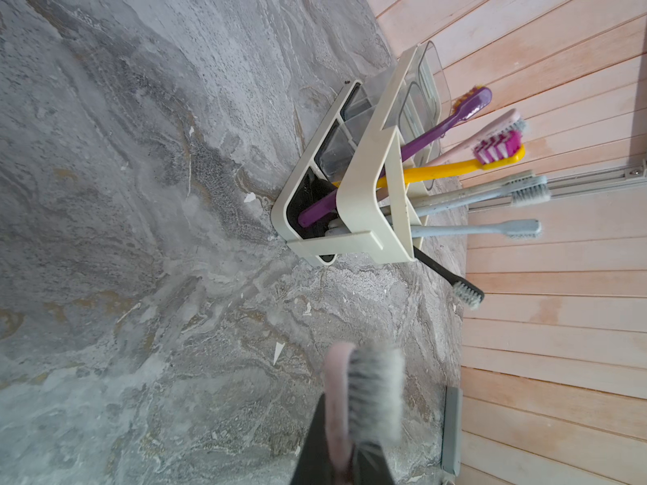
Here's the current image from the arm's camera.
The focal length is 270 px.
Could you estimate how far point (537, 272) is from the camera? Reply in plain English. It's roughly 25.1 inches from the lens.
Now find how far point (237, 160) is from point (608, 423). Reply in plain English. About 30.5 inches, straight-line.
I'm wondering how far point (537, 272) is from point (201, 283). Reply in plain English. About 29.8 inches.
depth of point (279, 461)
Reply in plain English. 9.3 inches or so.
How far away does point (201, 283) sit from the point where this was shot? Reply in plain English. 8.1 inches, roughly.
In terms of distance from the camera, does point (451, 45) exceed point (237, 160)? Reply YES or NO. YES
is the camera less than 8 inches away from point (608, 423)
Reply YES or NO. NO
